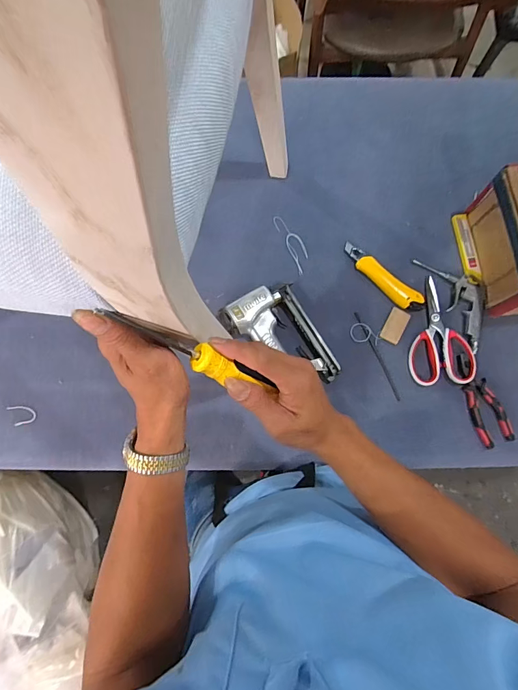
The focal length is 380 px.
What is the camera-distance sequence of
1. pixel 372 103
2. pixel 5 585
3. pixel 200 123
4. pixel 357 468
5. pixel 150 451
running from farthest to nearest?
1. pixel 5 585
2. pixel 372 103
3. pixel 357 468
4. pixel 150 451
5. pixel 200 123

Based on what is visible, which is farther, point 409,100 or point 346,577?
point 409,100

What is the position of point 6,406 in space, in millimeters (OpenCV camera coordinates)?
(-425, 104, 648)

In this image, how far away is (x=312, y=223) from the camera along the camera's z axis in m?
0.728

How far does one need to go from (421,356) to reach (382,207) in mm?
298

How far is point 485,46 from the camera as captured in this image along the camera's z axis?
136.6cm

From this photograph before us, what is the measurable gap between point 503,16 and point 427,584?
1.790 metres

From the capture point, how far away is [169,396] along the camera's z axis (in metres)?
0.317

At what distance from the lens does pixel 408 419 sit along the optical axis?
651 mm

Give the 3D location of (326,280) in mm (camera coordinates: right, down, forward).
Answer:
(123, -118, 700)

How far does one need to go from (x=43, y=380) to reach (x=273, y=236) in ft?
1.577

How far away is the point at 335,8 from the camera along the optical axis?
1100mm

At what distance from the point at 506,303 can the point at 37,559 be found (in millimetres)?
1221

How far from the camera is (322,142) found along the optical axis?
2.560 feet

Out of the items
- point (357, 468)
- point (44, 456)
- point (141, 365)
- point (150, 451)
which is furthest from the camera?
point (44, 456)

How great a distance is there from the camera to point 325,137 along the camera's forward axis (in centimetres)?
78.4

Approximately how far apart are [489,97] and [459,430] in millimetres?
723

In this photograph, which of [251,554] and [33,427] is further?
[33,427]

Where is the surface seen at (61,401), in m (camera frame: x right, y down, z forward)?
(-0.336, 0.096, 0.652)

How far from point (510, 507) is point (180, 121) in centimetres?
159.4

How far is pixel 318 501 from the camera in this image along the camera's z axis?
42.3 centimetres

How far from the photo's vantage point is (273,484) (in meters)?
0.563

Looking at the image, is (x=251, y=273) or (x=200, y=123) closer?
(x=200, y=123)
